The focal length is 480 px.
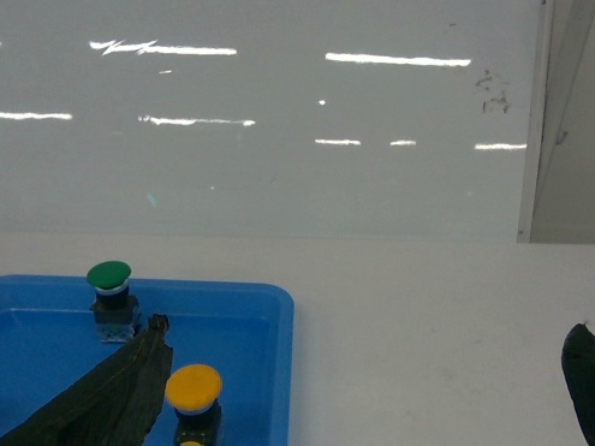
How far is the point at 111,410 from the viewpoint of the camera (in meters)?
0.077

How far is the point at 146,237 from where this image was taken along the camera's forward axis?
2.149 ft

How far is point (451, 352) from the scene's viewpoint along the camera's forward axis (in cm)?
47.8

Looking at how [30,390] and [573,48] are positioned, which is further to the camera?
[573,48]

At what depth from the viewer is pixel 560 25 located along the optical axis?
2.090 feet

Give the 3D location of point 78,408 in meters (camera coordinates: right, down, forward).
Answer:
(-0.033, 0.028, 0.074)

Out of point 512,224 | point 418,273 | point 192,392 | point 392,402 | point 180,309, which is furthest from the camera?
point 512,224

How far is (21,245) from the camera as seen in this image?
62.9 centimetres

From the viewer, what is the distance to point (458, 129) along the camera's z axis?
0.658 metres

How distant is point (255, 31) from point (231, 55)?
0.043 m

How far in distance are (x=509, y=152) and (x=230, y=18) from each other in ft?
1.367

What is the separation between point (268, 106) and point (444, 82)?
0.783 ft

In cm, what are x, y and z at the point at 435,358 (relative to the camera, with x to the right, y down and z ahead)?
(13.7, 13.6, 46.9)

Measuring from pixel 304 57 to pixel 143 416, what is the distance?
23.75 inches

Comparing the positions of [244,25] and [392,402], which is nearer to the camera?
[392,402]

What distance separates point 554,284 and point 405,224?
0.679ft

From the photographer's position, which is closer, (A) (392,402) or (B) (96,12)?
(A) (392,402)

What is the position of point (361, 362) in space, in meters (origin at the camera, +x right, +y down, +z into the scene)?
(0.062, 0.136, 0.463)

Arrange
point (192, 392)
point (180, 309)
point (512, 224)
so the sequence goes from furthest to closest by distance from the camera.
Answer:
point (512, 224), point (180, 309), point (192, 392)

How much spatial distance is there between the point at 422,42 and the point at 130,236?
0.466m

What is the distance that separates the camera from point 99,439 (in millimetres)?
74

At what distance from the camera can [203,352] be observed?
463 millimetres

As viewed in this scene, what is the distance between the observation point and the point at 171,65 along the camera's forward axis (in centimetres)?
63.5
